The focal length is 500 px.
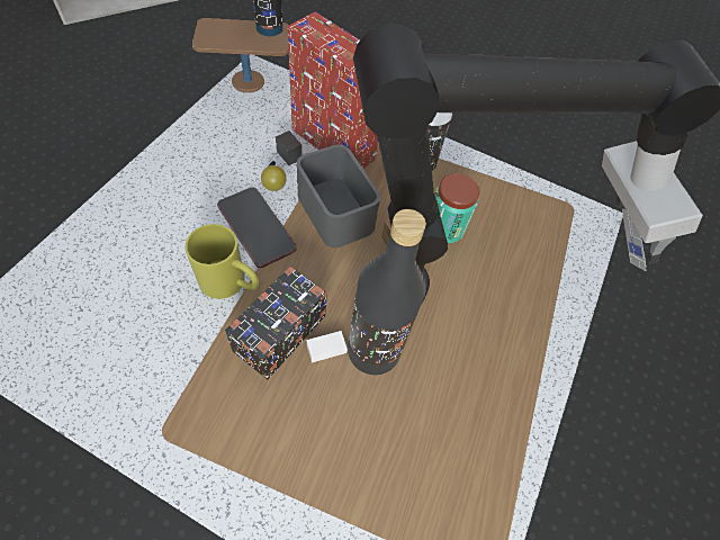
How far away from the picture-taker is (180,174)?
2.791 feet

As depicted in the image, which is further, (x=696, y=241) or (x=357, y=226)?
(x=696, y=241)

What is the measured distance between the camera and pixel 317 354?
682 millimetres

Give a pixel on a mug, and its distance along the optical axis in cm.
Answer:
(215, 250), 73.8 cm

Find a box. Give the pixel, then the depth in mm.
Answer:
(327, 88), 774 mm

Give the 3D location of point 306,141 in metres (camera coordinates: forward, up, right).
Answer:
(0.917, 0.237, -0.098)

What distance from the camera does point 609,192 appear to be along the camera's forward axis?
1826 mm

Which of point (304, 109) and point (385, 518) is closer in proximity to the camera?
point (385, 518)

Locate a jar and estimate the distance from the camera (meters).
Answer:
(457, 204), 0.732 meters

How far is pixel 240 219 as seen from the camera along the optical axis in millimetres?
799

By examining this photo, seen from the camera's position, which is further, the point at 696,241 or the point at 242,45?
the point at 696,241

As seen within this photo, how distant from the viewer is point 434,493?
617 mm

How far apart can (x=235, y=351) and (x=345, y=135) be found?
0.388 meters

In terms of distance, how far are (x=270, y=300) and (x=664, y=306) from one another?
1.433 m

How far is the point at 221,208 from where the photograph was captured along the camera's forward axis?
2.649ft

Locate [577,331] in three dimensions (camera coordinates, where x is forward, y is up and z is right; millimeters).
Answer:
(756, -93, 330)

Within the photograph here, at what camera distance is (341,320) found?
73.0cm

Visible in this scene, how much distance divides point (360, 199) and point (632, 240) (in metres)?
0.416

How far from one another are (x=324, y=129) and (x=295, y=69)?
106 millimetres

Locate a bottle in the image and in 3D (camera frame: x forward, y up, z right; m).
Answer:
(388, 298), at (0.520, -0.030, 0.030)

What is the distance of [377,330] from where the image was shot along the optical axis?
569 mm
